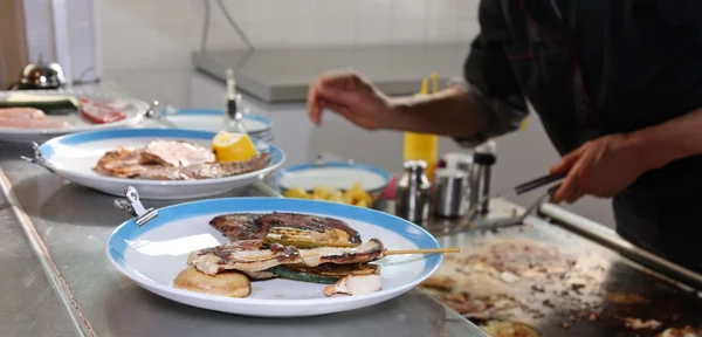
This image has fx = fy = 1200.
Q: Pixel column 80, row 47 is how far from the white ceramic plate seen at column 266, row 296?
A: 1.54 m
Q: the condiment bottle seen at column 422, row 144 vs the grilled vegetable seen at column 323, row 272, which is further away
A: the condiment bottle
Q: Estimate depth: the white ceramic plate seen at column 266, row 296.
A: 1.10 m
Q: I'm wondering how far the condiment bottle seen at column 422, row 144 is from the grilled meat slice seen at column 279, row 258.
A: 1.37 m
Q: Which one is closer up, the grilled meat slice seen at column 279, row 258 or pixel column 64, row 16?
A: the grilled meat slice seen at column 279, row 258
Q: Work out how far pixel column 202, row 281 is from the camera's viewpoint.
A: 1.08 m
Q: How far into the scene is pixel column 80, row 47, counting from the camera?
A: 2.51 m
